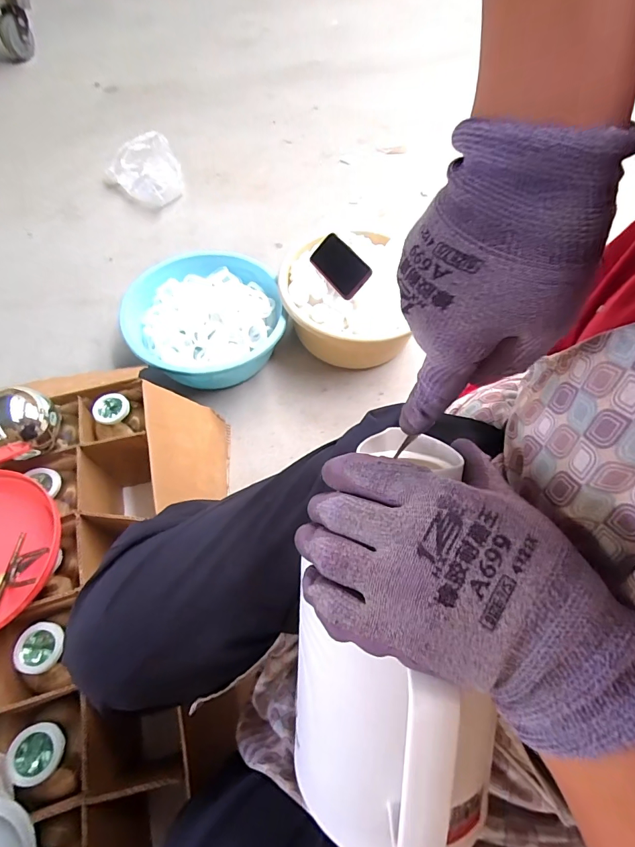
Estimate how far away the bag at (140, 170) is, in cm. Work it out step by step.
Edges: (117, 151), (183, 193)
Real size ≈ 26.1 cm
Size in the image = √((183 − 117)² + (193 − 151)²) = 78 px
Focal length ≈ 400 px
Distance = focal length × real size ÷ size in the image = 400 × 26.1 ÷ 78 = 133.8 cm
